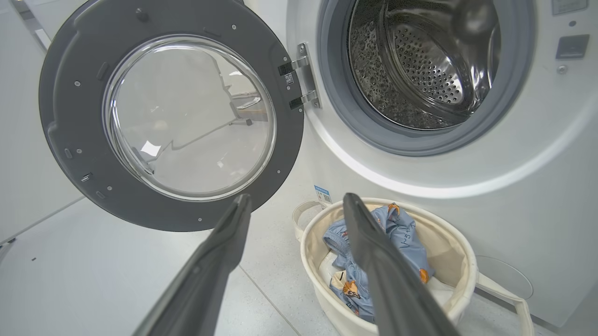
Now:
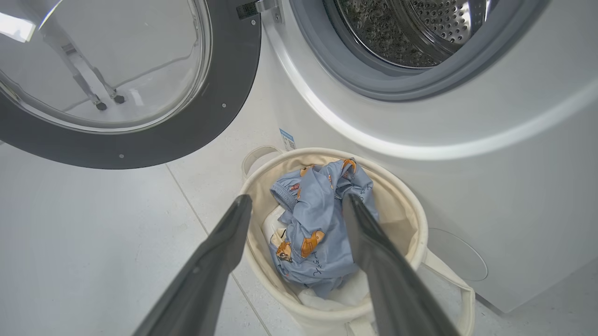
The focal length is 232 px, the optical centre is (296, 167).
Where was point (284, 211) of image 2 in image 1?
[336, 256]
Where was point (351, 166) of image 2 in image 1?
[395, 209]
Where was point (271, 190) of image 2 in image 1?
[324, 238]
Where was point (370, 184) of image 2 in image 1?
[413, 223]
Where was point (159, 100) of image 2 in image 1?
[231, 172]
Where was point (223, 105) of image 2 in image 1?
[278, 171]
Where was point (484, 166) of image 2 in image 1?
[505, 196]
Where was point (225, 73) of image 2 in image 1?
[281, 147]
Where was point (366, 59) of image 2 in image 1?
[389, 125]
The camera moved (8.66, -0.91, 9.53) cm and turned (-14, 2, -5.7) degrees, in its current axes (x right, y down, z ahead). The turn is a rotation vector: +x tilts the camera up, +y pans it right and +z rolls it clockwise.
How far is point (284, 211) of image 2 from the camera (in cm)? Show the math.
Same point in image 1: (336, 256)
Lens distortion: small
Corrected for the turn = (336, 256) rotated by (14, -2, 5.7) degrees = (320, 198)
Disparity in x = 320 - 284 = 36 px
Pixels from centre = 320 - 296 = 24 px
Depth = (focal length * move right - pixels from centre * move ahead) / disparity = (232 * 8.66 - 24 * 9.53) / 36 = (2009.12 - 228.72) / 36 = 1780.4 / 36 = 49.5 cm
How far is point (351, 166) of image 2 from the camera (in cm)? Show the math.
Same point in image 1: (395, 209)
Lens distortion: small
Corrected for the turn = (395, 209) rotated by (14, -2, 5.7) degrees = (382, 161)
Disparity in x = 382 - 351 = 31 px
Pixels from centre = 382 - 296 = 86 px
Depth = (focal length * move right - pixels from centre * move ahead) / disparity = (232 * 8.66 - 86 * 9.53) / 31 = (2009.12 - 819.58) / 31 = 1189.54 / 31 = 38.4 cm
